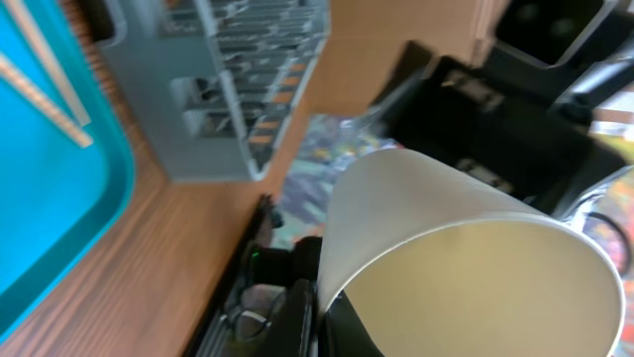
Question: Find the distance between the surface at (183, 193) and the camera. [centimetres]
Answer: That's 38.5 cm.

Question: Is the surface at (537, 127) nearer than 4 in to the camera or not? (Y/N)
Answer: N.

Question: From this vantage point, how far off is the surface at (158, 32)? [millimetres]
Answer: Roughly 247 mm.

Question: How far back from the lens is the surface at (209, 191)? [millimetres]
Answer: That's 442 mm.

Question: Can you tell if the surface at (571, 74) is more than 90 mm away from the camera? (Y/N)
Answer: Y.

